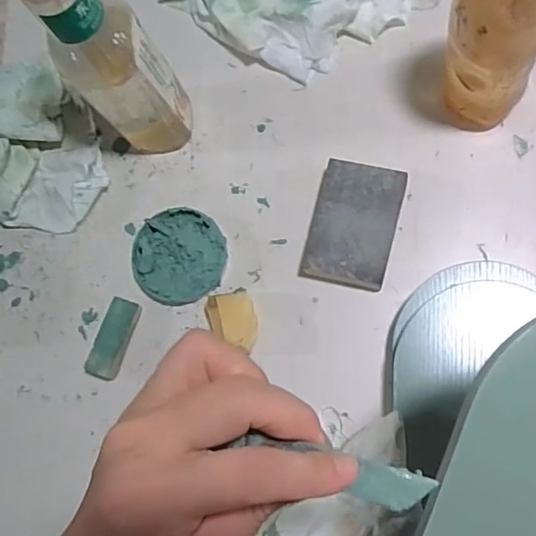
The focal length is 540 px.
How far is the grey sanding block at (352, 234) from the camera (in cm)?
45.9
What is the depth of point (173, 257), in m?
0.466
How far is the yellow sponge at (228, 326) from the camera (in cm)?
45.7
